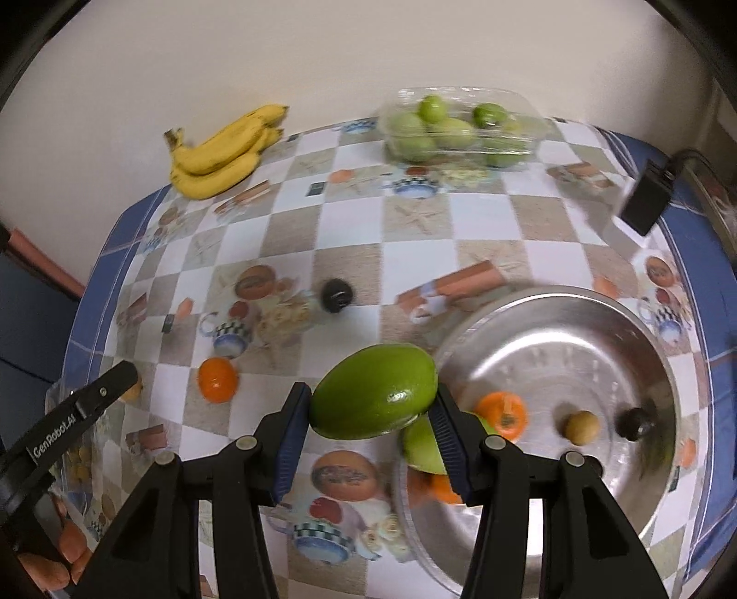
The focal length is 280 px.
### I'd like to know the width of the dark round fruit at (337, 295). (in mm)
29 millimeters

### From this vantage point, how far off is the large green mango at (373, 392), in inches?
3.8 inches

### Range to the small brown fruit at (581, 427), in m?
0.140 meters

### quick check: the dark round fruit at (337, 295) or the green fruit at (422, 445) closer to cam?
the green fruit

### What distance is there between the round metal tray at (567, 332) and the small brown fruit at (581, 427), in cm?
7.5 centimeters

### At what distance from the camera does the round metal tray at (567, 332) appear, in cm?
18.0 centimeters

